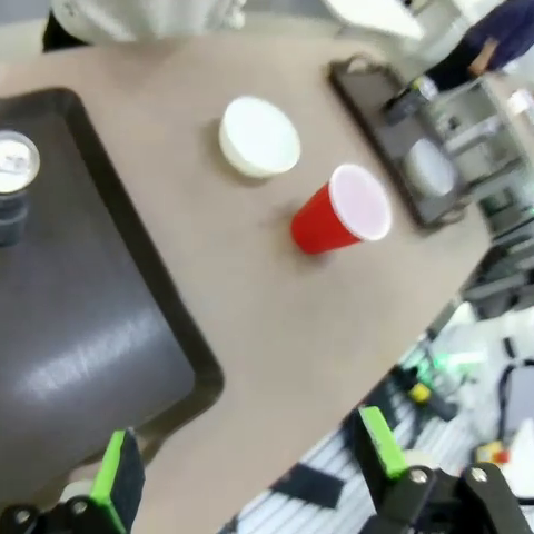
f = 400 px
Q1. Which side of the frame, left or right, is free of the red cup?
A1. left

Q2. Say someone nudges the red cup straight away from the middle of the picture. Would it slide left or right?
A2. right

